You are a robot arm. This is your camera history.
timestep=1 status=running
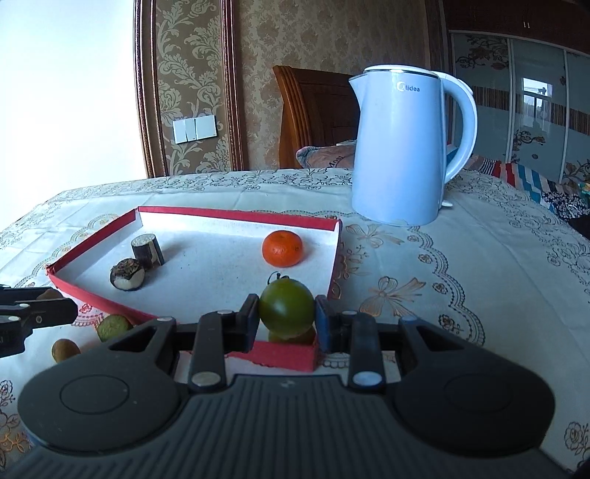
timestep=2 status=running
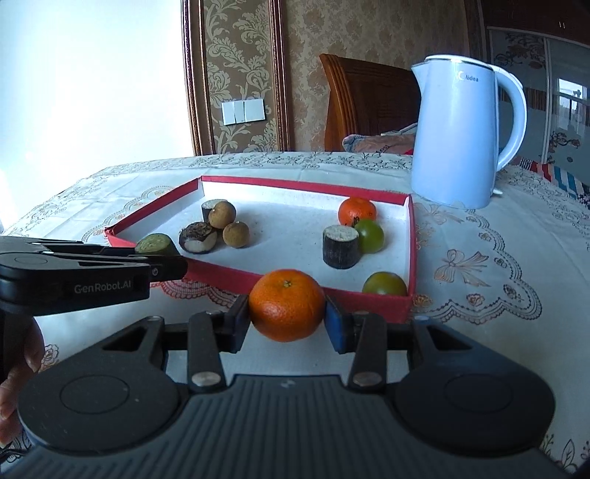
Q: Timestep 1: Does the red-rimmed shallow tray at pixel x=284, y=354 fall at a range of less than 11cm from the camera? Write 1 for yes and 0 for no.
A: 0
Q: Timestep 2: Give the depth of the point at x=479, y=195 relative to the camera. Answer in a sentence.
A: The camera is 35.1cm from the point at x=479, y=195.
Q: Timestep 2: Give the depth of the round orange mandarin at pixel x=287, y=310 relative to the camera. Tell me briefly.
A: 12.3cm.
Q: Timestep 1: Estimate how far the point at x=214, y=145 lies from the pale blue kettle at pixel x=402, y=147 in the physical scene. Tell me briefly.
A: Estimated: 87.8cm.
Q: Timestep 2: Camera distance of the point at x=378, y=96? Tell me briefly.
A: 127.2cm from the camera.
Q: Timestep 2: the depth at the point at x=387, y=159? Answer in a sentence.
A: The point at x=387, y=159 sits about 59.6cm away.
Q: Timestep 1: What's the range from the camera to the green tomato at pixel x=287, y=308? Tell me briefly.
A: About 12.9cm.
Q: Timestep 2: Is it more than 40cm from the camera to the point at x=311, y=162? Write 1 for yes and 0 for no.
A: 1
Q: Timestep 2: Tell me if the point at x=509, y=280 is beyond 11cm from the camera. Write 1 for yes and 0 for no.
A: 1
